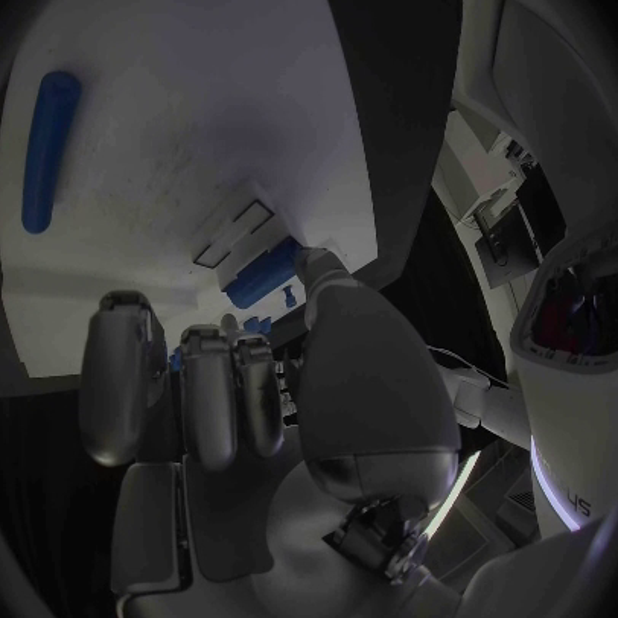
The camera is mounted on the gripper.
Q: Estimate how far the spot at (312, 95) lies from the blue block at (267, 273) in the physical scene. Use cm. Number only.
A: 9.2
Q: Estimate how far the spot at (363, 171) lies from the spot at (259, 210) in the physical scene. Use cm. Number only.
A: 8.3
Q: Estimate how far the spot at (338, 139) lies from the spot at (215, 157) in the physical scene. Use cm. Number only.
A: 6.9
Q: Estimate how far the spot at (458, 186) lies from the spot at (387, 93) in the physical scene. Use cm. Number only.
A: 142.3
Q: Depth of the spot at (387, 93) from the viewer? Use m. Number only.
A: 0.087
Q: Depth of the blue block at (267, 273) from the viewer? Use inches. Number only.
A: 5.4
